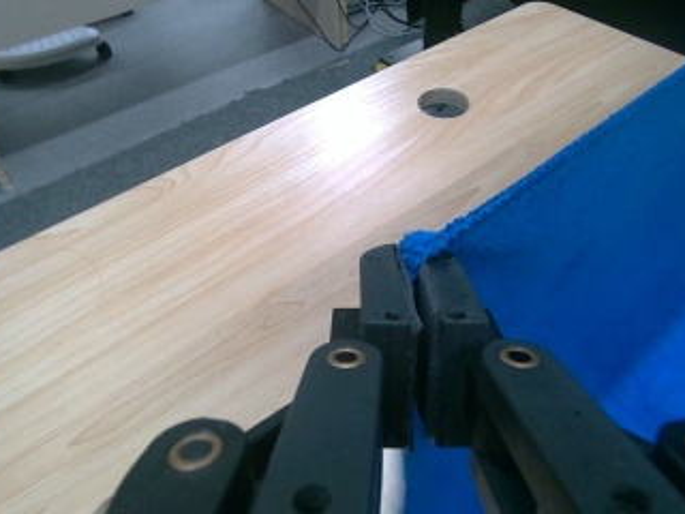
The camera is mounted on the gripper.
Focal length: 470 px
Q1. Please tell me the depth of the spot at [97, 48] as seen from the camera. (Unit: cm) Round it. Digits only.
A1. 166

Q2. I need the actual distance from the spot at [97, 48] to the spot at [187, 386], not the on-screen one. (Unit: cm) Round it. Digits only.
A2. 177

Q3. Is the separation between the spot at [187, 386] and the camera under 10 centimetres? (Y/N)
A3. N

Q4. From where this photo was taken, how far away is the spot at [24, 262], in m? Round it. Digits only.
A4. 0.35

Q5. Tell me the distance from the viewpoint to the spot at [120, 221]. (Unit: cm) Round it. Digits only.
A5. 37

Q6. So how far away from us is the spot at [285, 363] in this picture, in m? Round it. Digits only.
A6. 0.29

